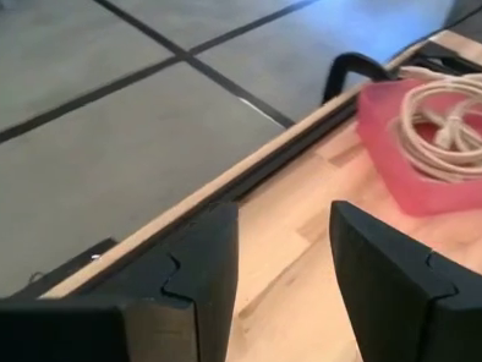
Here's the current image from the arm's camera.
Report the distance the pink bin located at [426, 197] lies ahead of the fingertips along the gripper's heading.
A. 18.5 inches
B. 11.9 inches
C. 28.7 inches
B
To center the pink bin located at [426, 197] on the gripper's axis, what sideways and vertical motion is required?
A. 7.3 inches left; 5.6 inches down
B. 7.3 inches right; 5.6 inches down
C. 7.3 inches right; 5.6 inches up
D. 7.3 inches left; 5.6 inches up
B
